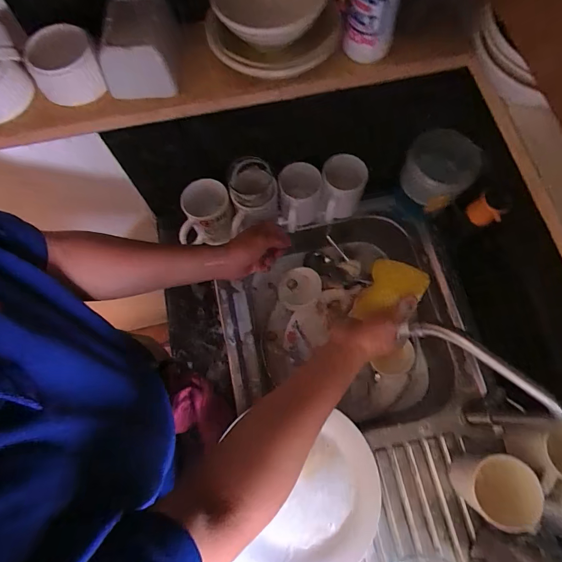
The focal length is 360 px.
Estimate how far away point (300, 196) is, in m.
0.619
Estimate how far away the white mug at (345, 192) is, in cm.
64.2
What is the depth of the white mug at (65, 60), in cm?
33.7
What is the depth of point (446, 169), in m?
0.581
